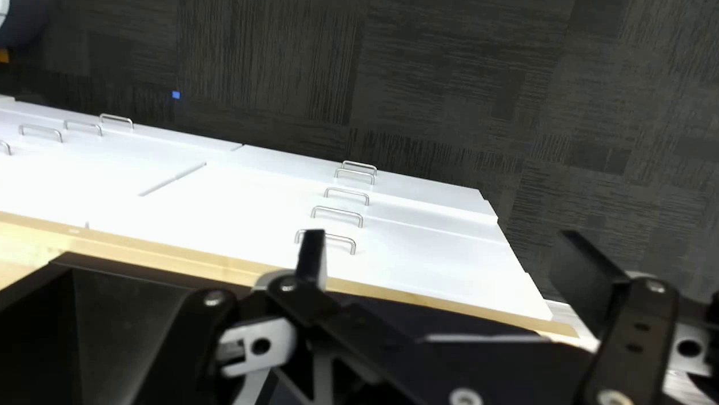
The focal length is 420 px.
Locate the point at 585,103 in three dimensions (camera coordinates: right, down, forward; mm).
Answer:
(733, -320, 1357)

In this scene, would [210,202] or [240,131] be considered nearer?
[210,202]

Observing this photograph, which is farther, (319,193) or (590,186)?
(590,186)

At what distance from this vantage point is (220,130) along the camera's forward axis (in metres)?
1.51

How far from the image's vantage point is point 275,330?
113 millimetres

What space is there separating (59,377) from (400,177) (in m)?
0.99

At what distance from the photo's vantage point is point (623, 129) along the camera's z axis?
1.37 metres

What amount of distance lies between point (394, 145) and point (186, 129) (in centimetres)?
75.2

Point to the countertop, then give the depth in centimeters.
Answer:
[28,247], 65.6 centimeters

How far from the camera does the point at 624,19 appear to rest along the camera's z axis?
49.95 inches

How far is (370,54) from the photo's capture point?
4.504 feet

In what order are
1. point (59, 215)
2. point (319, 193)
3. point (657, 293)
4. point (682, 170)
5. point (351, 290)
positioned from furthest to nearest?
point (682, 170)
point (319, 193)
point (59, 215)
point (351, 290)
point (657, 293)

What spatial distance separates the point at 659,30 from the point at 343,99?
98.9cm

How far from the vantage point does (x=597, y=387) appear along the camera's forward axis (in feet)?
0.24

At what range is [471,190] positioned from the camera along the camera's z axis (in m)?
1.35

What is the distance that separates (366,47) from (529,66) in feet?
1.73

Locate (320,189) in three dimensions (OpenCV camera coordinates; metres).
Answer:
(-0.102, -0.035, 1.091)

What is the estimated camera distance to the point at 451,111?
1.41 metres
